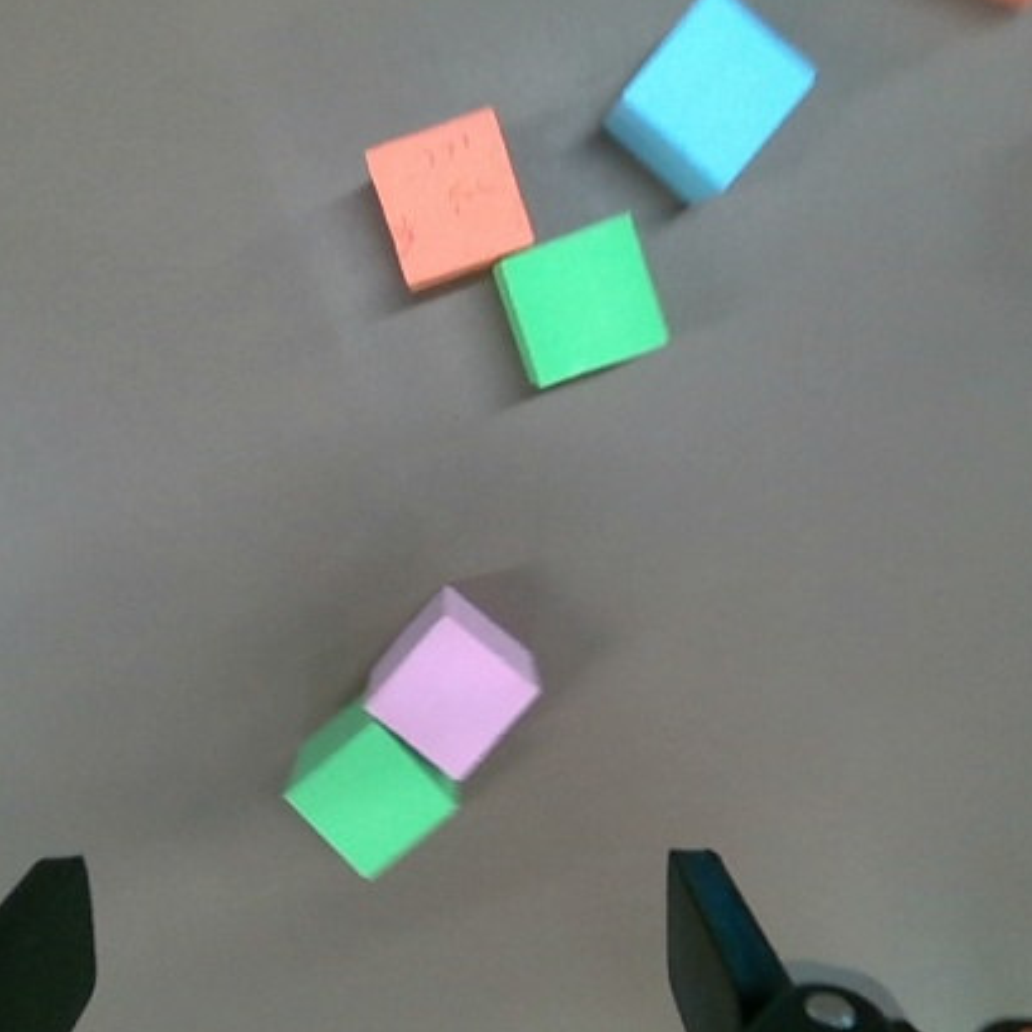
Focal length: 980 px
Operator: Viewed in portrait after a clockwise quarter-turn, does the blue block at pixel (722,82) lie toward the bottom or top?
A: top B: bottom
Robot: B
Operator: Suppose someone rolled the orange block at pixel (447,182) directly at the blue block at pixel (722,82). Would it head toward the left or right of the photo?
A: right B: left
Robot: A
